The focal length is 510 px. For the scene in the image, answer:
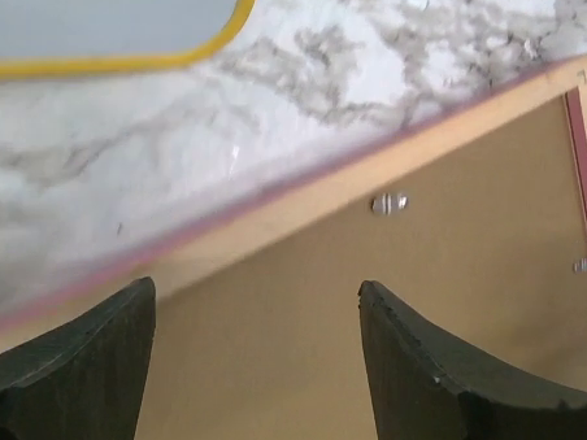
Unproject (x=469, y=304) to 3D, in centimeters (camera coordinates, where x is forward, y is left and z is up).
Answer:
(27.7, -9.5, -4.6)

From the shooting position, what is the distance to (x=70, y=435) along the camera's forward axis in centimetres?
8.6

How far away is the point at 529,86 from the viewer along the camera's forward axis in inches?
10.48

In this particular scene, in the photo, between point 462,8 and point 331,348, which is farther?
point 462,8

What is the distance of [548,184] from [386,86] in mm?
122

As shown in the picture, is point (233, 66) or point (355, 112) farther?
point (355, 112)

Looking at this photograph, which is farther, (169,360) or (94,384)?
(169,360)

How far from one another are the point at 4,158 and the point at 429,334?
15.1 centimetres

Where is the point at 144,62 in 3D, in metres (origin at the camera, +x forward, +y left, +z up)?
(0.174, 0.051, 0.054)

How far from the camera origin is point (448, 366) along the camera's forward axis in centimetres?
8.5

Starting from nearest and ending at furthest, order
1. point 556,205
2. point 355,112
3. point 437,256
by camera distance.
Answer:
point 355,112 → point 437,256 → point 556,205

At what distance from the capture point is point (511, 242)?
0.945ft

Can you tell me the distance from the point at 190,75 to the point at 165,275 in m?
0.079

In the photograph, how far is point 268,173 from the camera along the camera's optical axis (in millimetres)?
220

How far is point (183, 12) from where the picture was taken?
0.164 metres

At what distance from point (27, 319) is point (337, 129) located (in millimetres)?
149

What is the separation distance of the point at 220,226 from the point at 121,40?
0.243 ft

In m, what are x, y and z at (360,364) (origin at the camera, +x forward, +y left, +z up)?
(0.250, -0.033, -0.071)

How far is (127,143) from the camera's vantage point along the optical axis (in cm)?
19.1

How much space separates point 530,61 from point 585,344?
183 mm

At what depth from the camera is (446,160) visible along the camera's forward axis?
10.04 inches

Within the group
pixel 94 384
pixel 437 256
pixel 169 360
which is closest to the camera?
pixel 94 384

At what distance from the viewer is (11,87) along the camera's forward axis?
0.561 feet
